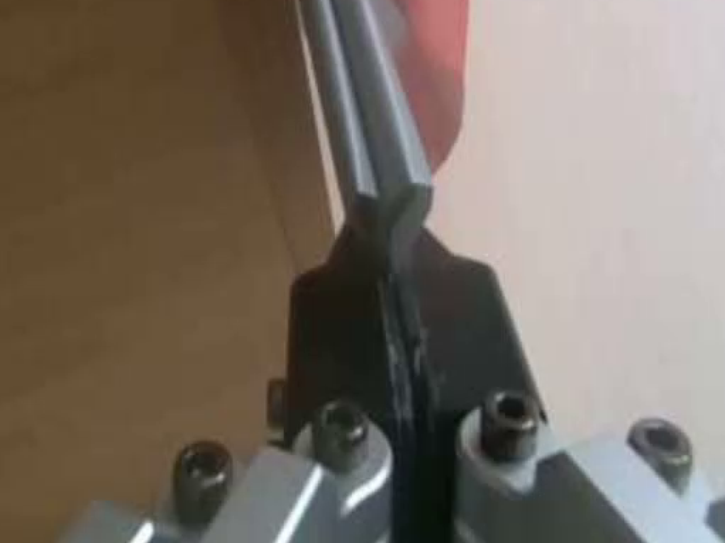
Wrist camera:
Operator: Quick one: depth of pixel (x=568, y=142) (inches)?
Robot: 17.4
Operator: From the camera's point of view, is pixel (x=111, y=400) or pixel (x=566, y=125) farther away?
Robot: pixel (x=566, y=125)
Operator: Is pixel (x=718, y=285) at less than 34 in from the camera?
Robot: yes
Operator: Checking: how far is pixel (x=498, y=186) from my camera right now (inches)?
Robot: 17.2
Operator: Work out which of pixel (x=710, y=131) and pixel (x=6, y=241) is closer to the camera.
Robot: pixel (x=6, y=241)
